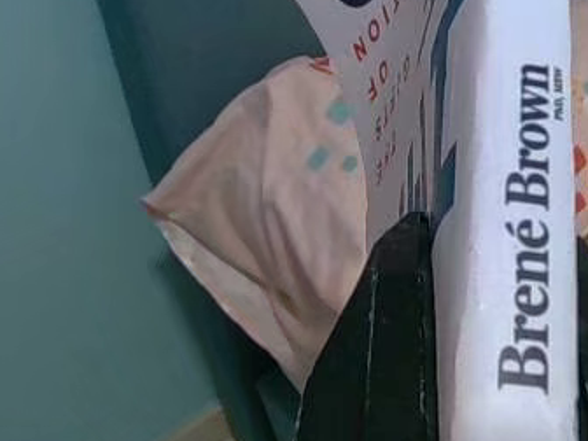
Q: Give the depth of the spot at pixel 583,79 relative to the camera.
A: Roughly 68.2 cm
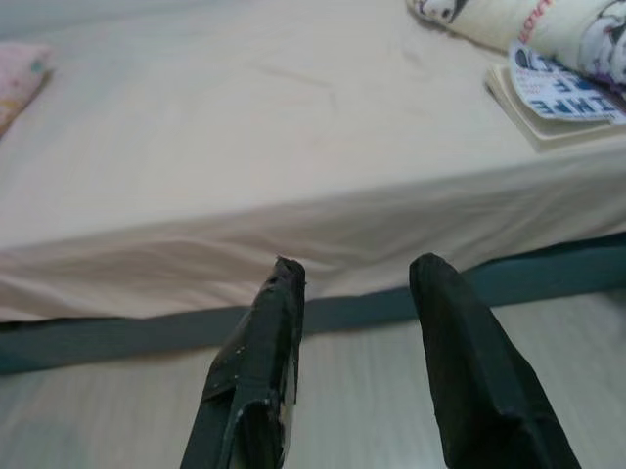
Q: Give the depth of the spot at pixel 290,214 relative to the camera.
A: Roughly 58.6 cm
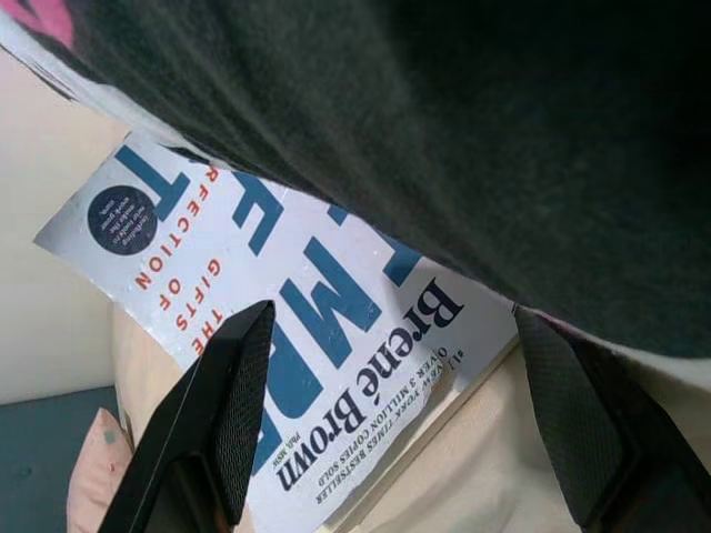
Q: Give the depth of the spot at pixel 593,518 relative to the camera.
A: Roughly 7.4 cm
